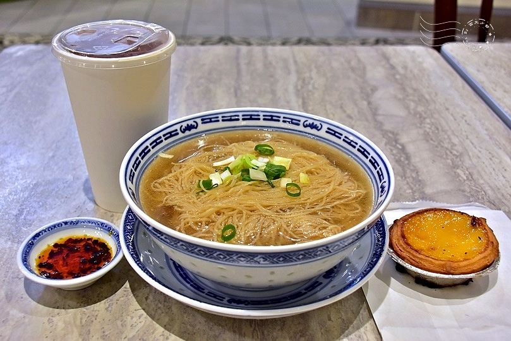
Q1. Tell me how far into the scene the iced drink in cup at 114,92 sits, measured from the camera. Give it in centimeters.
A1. 51.7 centimeters

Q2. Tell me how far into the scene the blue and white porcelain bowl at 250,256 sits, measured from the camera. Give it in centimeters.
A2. 41.4 centimeters

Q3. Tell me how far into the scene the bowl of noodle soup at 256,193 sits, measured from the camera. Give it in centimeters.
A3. 49.3 centimeters

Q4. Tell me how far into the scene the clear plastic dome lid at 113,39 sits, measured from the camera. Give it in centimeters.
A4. 53.2 centimeters

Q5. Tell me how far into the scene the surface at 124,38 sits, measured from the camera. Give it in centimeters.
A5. 53.3 centimeters

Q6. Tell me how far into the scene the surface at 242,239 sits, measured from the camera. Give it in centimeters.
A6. 45.9 centimeters

